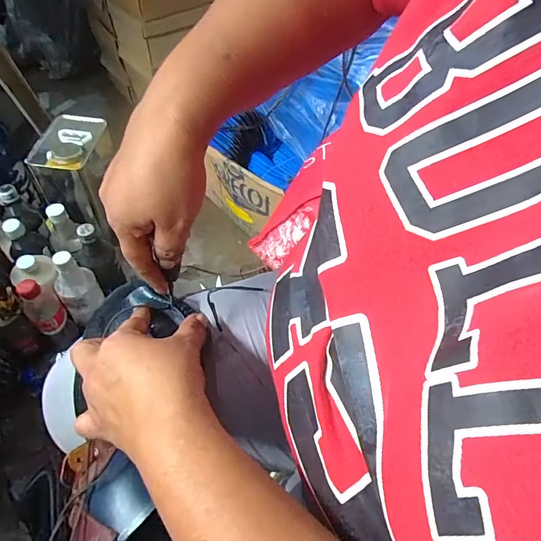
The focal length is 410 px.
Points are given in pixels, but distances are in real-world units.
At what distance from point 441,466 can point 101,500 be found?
0.924ft

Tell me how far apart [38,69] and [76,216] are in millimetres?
672

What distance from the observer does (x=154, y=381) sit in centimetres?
25.3

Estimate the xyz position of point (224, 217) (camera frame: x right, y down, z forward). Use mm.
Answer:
(-112, -130, 985)

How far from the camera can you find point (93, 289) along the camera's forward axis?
0.721m

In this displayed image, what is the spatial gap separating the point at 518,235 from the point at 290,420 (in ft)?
0.549

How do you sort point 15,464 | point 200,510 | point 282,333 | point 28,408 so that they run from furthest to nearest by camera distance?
point 28,408 → point 15,464 → point 282,333 → point 200,510

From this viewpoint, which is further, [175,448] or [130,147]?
[130,147]

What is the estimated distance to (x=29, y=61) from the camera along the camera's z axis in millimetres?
1249

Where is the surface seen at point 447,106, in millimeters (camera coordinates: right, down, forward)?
(64, -59, 147)

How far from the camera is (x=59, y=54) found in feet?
4.060

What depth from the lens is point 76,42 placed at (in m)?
1.211

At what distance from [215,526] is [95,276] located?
2.062 ft

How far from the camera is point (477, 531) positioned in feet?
0.370

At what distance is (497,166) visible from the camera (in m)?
0.140

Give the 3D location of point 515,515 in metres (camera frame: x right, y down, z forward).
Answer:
(0.064, 0.064, 0.106)

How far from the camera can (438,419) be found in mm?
128

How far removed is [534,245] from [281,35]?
20.6 cm

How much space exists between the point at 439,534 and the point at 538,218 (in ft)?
0.336

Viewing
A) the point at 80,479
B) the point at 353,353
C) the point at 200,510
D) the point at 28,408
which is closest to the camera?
the point at 353,353

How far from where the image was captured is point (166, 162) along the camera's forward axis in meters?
0.255

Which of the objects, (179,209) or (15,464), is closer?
(179,209)
